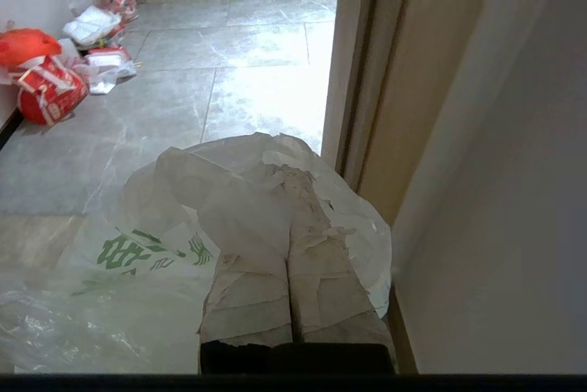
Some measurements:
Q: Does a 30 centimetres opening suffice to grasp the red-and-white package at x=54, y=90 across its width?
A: yes
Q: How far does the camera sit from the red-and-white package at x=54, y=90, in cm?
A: I'd say 130.4 centimetres.
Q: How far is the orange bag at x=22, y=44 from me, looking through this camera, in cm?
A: Estimated at 121.0 centimetres.
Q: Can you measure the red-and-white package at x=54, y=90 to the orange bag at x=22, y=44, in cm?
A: Just about 17.3 centimetres.
